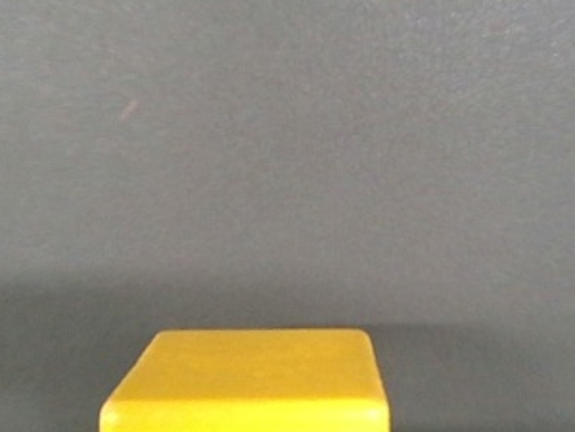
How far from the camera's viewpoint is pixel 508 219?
8.30 inches

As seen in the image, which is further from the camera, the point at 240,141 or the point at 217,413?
the point at 240,141

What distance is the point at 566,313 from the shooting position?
8.41 inches

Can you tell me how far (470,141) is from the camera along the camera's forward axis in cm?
20.8

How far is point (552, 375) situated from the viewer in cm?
21.6

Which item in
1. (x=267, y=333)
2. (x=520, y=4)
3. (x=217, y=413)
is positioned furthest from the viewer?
(x=520, y=4)

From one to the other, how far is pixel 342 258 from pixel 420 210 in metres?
0.026

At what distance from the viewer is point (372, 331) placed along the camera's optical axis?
0.215 meters

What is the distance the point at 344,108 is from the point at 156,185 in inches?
2.25

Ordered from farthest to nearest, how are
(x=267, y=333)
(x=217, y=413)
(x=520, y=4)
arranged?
(x=520, y=4) → (x=267, y=333) → (x=217, y=413)

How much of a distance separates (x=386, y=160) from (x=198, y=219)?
0.056 m

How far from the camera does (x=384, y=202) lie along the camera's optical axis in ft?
0.691

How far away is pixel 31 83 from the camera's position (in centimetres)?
20.8

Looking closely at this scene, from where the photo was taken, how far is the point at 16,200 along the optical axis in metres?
0.212

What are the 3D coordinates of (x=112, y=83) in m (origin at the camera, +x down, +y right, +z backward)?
(-0.037, -0.049, -0.208)

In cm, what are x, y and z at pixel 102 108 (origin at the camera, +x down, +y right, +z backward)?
(-3.0, -5.2, -20.9)

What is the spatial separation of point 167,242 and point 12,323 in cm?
5.2

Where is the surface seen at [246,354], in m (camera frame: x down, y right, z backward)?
(0.030, -0.009, -0.159)

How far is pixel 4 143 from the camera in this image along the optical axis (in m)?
0.210

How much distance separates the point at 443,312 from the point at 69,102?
4.79 inches

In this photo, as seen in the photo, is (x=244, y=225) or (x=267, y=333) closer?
(x=267, y=333)

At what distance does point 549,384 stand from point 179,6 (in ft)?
0.497

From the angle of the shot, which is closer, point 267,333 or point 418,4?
point 267,333
